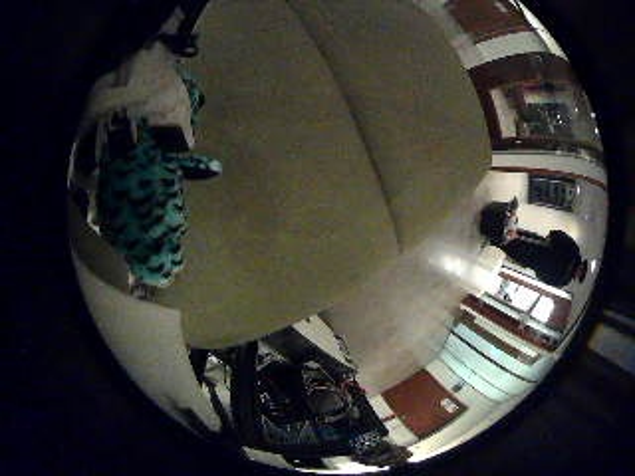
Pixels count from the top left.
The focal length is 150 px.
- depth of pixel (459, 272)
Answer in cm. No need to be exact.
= 128
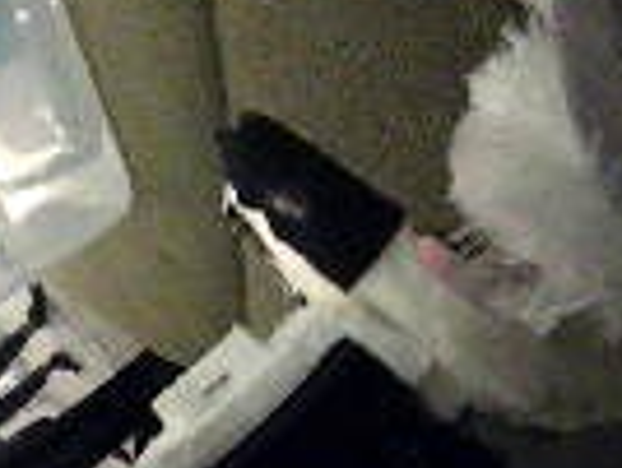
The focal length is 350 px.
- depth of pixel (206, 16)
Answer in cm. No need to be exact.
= 13
